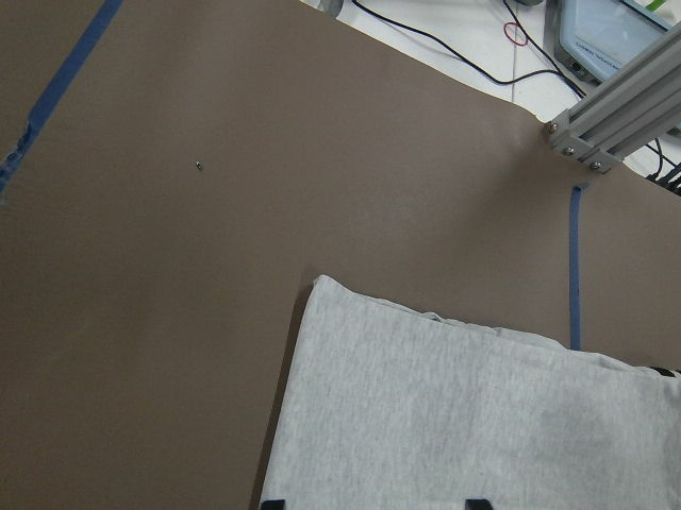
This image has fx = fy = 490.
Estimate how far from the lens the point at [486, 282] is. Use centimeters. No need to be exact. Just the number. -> 37
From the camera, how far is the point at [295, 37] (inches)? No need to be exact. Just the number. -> 15
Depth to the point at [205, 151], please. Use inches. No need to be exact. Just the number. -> 13
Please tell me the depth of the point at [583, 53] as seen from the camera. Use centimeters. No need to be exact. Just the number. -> 69
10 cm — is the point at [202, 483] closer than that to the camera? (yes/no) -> No.
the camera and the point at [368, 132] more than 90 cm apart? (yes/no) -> No.
